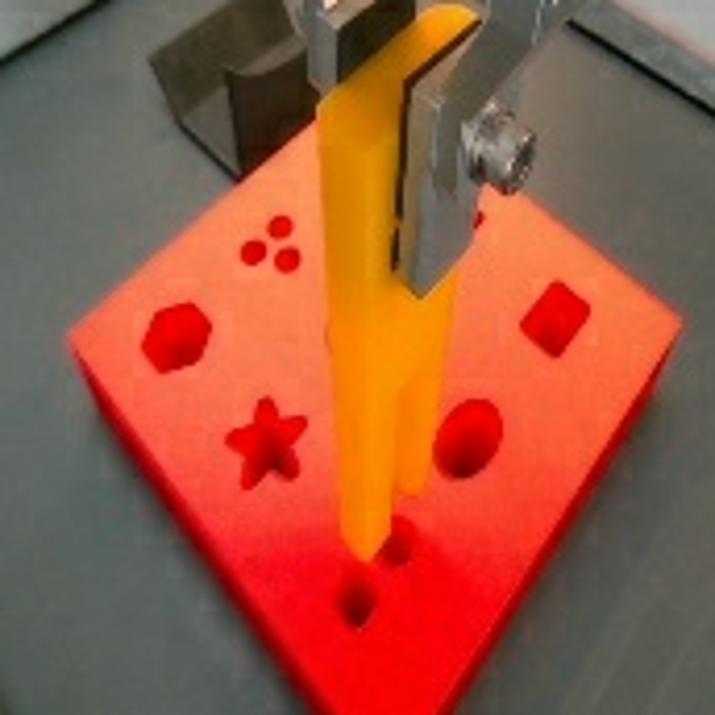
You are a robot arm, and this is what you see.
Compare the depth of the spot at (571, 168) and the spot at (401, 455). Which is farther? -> the spot at (571, 168)
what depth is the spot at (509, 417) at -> approximately 12.2 inches
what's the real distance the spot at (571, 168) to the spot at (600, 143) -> approximately 1.3 inches
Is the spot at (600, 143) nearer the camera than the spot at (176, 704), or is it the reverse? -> the spot at (176, 704)
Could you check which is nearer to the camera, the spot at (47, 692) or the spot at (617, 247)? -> the spot at (47, 692)
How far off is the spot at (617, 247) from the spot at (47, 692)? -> approximately 15.0 inches
